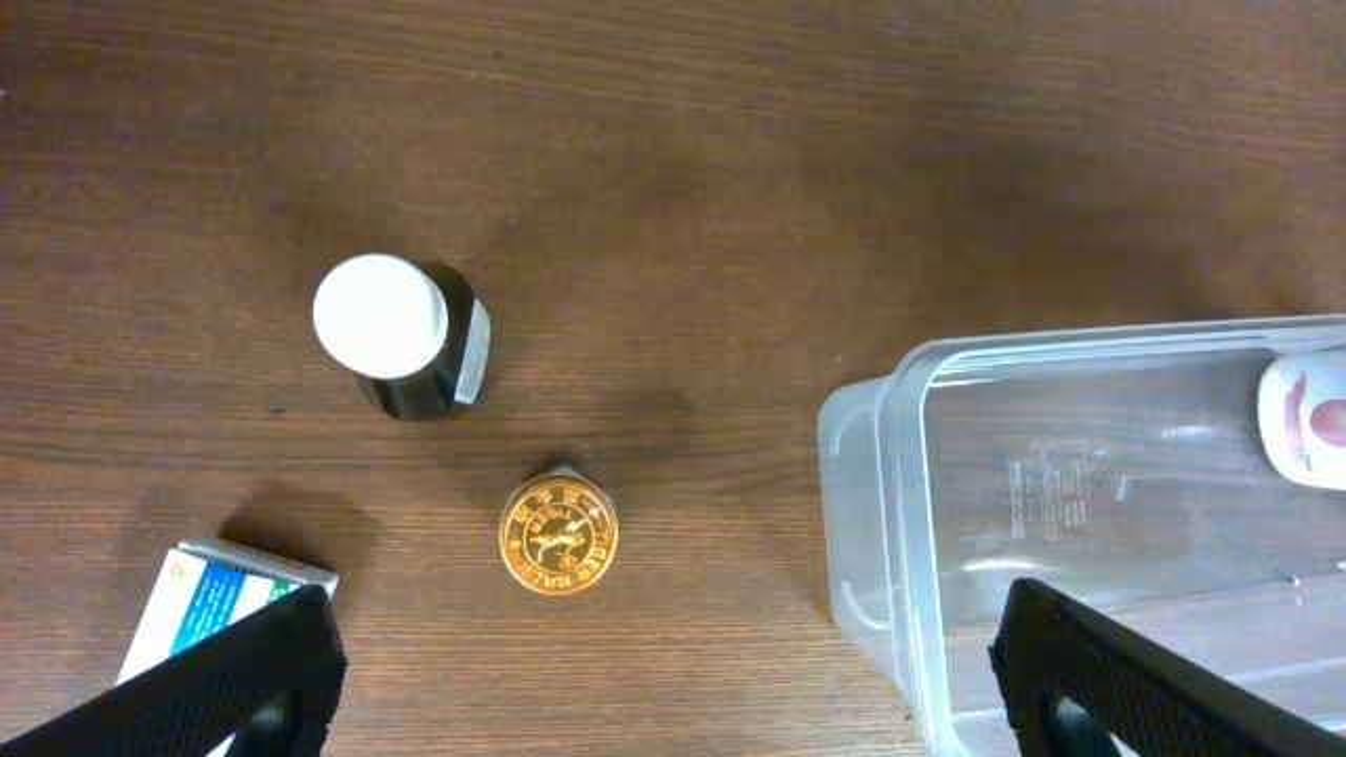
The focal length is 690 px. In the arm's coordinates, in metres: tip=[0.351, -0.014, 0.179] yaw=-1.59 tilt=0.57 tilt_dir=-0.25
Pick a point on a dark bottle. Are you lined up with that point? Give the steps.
Dark bottle: at (400, 314)
Where the gripper would land: (609, 519)
Gap right in the picture ≈ -0.056 m
Gap up in the picture ≈ 0.056 m
Picture right, in the arm's axes = (cos(yaw), sin(yaw)) = (cos(-1.59), sin(-1.59)) = (-0.019, -1.000)
Picture up, in the arm's axes = (-sin(yaw), cos(yaw)) = (1.000, -0.019)
Move = gap right × picture right + gap up × picture up = -0.056 × (-0.019, -1.000) + 0.056 × (1.000, -0.019) = (0.057, 0.055) m
Target = tip + move = (0.351, -0.014) + (0.057, 0.055) = (0.408, 0.041) m
Length of the move = √(0.057² + 0.055²) = 0.079 m
Lined up (within 0.02 m)? 0.079 ≥ 0.02, so no
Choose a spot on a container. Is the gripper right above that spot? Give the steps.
Container: at (1048, 455)
Where the gripper would land: (609, 519)
Gap right in the picture ≈ 0.207 m
Gap up in the picture ≈ 0.022 m
Picture right, in the arm's axes = (cos(yaw), sin(yaw)) = (cos(-1.59), sin(-1.59)) = (-0.019, -1.000)
Picture up, in the arm's axes = (-sin(yaw), cos(yaw)) = (1.000, -0.019)
Move = gap right × picture right + gap up × picture up = 0.207 × (-0.019, -1.000) + 0.022 × (1.000, -0.019) = (0.018, -0.207) m
Target = tip + move = (0.351, -0.014) + (0.018, -0.207) = (0.369, -0.221) m
Length of the move = √(0.018² + (-0.207)²) = 0.208 m
Lined up (within 0.02 m)? 0.208 ≥ 0.02, so no
